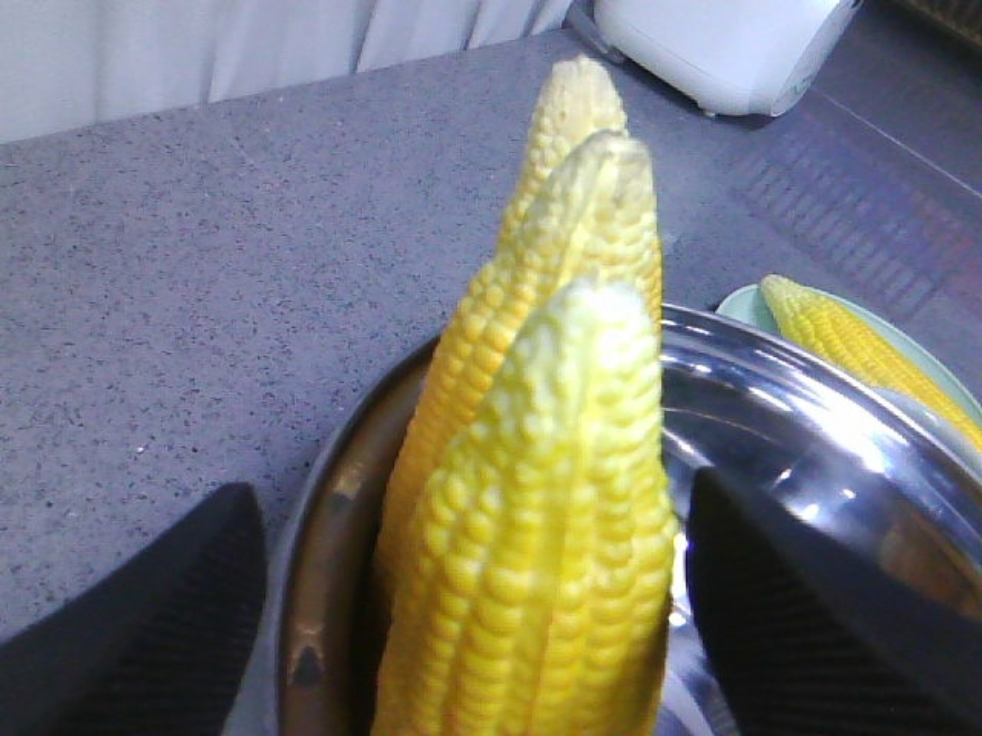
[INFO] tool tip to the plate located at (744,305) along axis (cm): 36.4
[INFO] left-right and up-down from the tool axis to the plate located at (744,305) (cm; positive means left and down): -18.5, 8.6
